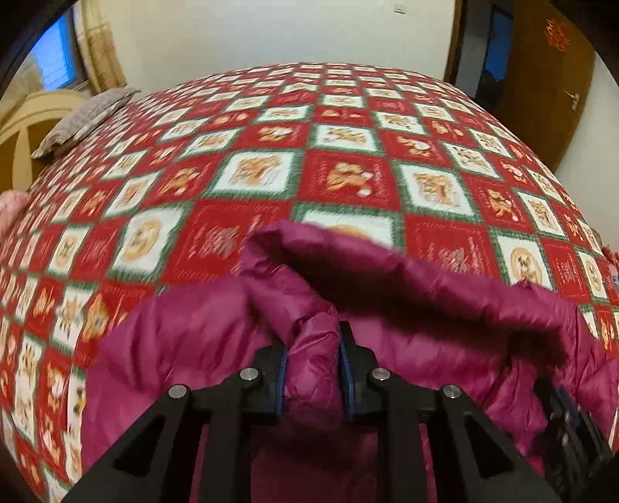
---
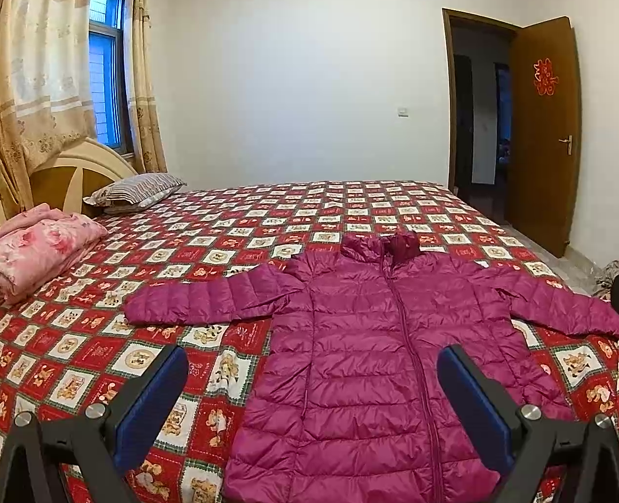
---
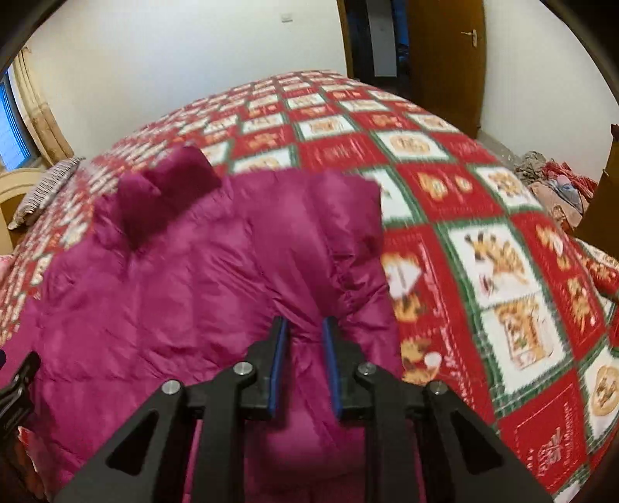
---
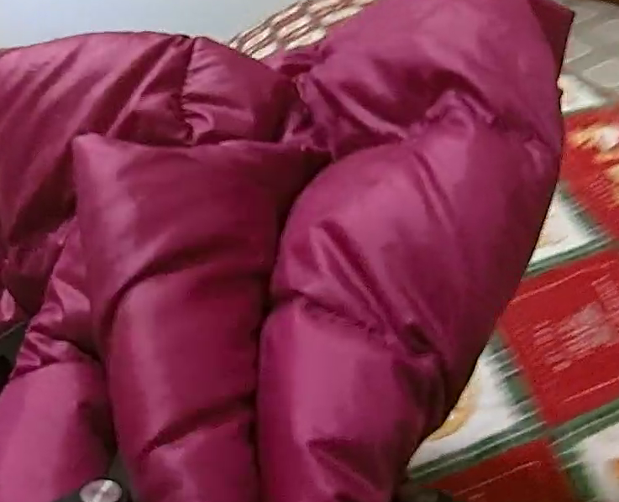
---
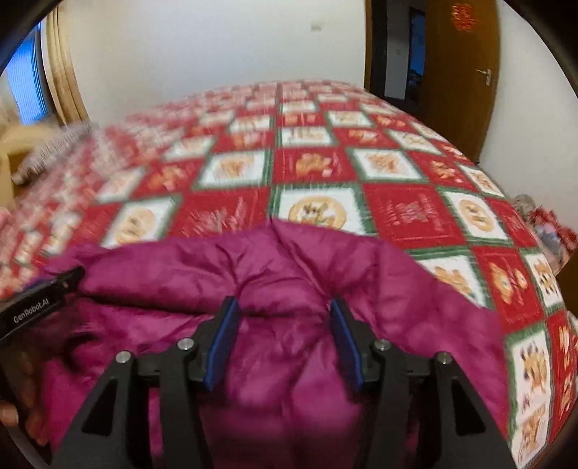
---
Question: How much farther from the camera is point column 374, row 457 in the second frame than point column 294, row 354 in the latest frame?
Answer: 16.2cm

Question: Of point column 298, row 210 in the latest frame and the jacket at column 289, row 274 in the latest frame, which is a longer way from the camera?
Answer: Point column 298, row 210 in the latest frame

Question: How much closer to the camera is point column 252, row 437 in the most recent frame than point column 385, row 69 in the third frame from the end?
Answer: 246.4cm

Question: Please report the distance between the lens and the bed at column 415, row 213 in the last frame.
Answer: 19.5cm

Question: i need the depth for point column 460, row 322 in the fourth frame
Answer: 8.5cm

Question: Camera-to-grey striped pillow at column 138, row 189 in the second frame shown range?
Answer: 141.2cm

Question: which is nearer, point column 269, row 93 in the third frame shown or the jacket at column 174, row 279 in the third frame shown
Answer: The jacket at column 174, row 279 in the third frame shown

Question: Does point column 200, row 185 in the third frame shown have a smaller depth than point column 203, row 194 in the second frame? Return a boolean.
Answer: True

